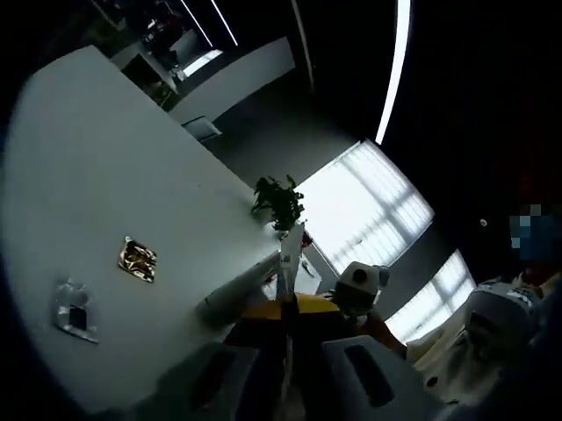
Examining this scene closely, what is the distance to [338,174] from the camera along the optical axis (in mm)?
2714

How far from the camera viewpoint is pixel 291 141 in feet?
9.509

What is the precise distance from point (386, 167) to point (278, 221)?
89.58 inches

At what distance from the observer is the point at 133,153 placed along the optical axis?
1.078 feet

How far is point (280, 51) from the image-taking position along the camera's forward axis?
7.029 feet

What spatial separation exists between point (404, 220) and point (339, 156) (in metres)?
1.404

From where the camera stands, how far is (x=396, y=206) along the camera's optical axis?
2.407 metres

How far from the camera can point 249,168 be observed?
114.40 inches

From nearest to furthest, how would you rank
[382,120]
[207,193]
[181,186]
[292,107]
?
[181,186] → [207,193] → [382,120] → [292,107]

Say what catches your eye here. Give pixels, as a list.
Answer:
- thin white tube [290,263]

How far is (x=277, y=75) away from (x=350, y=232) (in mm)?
2819

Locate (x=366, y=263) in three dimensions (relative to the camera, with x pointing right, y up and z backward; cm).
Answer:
(113.6, -75.2, -233.3)

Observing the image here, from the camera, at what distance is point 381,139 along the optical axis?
226.2cm

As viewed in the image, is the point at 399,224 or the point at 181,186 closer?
the point at 181,186

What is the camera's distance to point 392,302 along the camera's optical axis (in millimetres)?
1998

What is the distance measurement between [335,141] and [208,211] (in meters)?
2.697

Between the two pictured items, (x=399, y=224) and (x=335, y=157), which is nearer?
(x=399, y=224)

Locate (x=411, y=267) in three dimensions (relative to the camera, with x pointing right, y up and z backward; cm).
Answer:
(177.1, -80.6, -206.9)
